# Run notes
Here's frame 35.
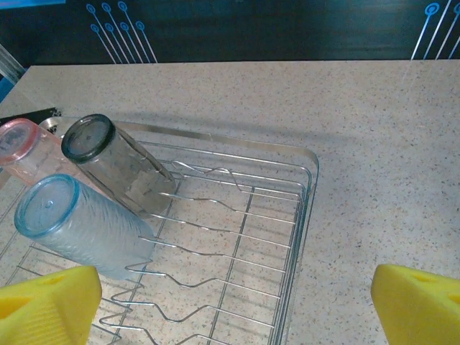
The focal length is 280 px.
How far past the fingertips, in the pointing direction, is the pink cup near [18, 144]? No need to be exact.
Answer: 231 mm.
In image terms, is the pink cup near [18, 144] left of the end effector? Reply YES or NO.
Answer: YES.
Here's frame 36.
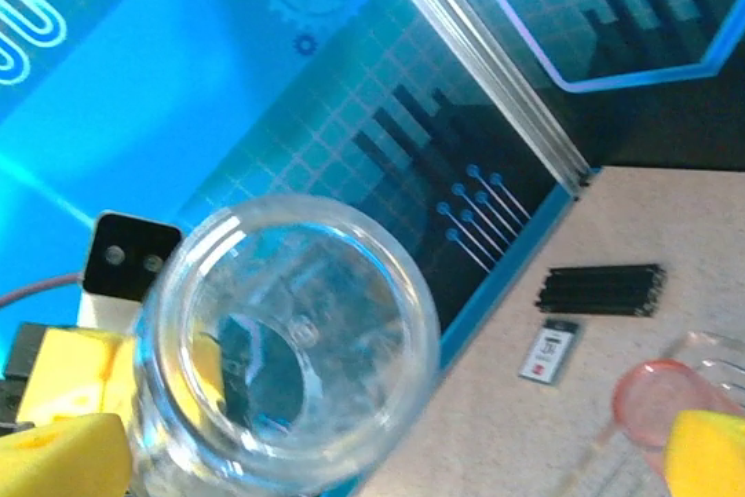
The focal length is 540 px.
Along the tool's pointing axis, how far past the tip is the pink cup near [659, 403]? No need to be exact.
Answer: 190 mm.
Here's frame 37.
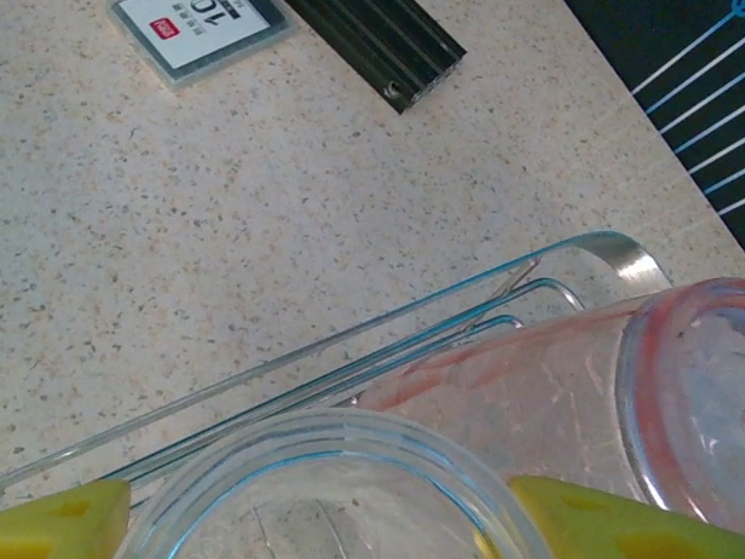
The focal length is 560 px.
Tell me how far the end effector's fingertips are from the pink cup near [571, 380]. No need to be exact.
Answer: 66 mm.
